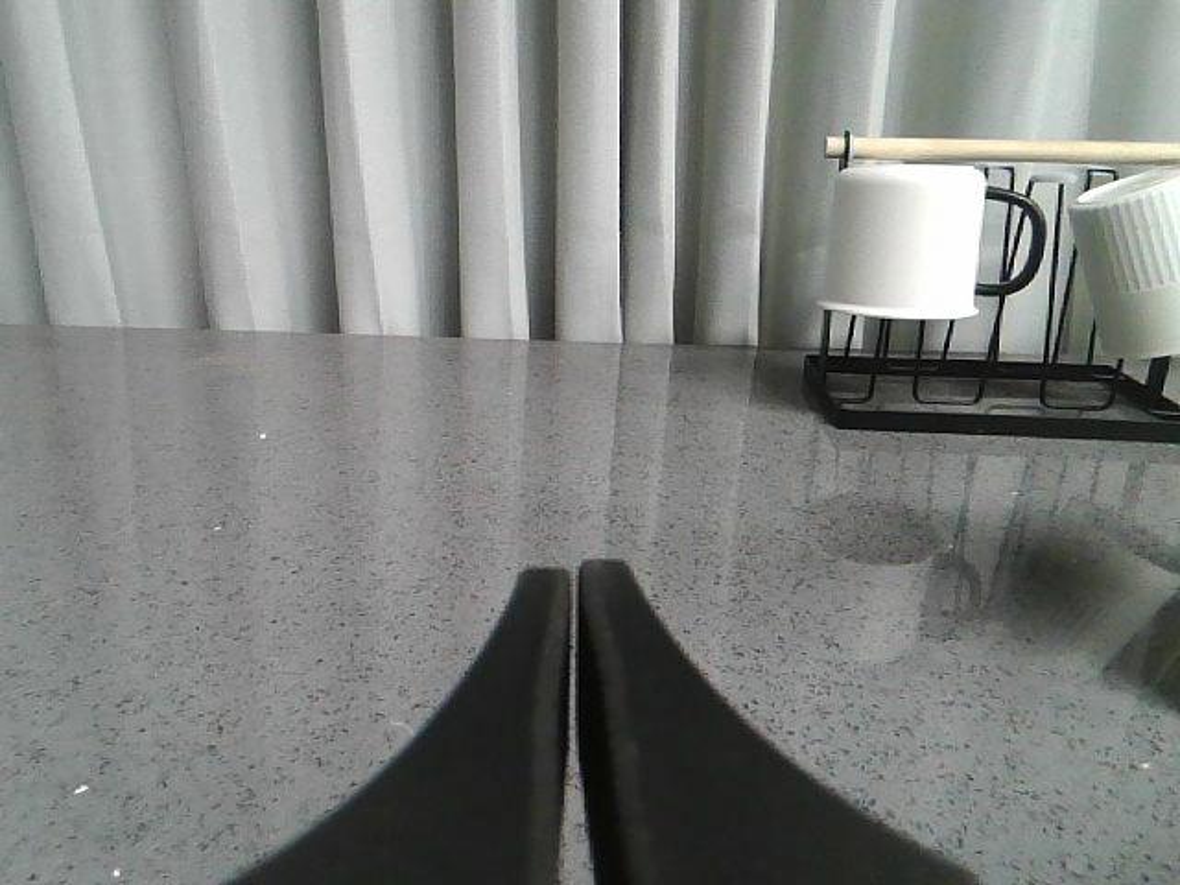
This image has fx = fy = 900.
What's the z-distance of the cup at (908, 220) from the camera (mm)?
Roughly 524 mm.

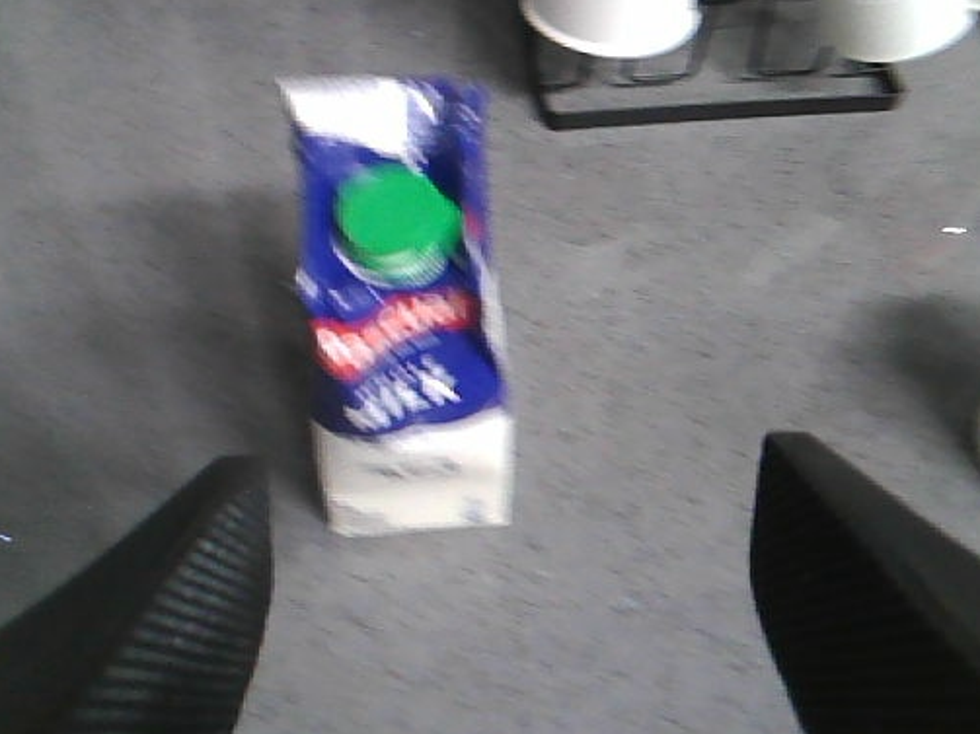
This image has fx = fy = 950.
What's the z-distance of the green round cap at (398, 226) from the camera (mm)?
Roughly 285 mm.

